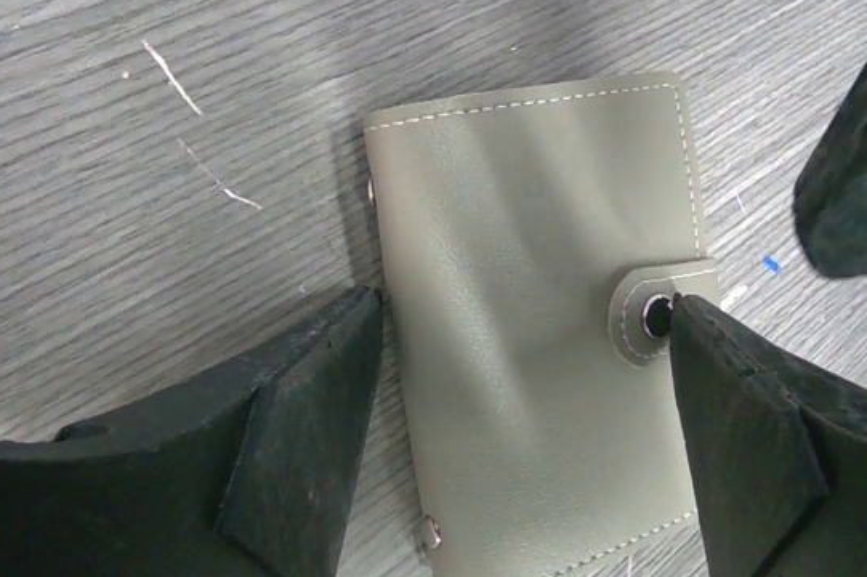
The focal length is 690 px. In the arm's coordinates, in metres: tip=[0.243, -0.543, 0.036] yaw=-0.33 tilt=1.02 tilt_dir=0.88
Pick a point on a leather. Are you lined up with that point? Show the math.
Leather: at (536, 181)
Where the gripper would land if lowered straight down: (522, 310)
Gap right in the picture: about -0.002 m
Gap up in the picture: about 0.027 m
Picture right, in the arm's axes = (cos(yaw), sin(yaw)) = (cos(-0.33), sin(-0.33)) = (0.946, -0.324)
Picture up, in the arm's axes = (-sin(yaw), cos(yaw)) = (0.324, 0.946)
Move = gap right * picture right + gap up * picture up = -0.002 * (0.946, -0.324) + 0.027 * (0.324, 0.946) = (0.007, 0.026) m
Goal = tip + move = (0.243, -0.543) + (0.007, 0.026) = (0.250, -0.517) m
Distance to move = sqrt(0.007^2 + 0.026^2) = 0.027 m
Lined up (within 0.02 m)? 0.027 >= 0.02, so no
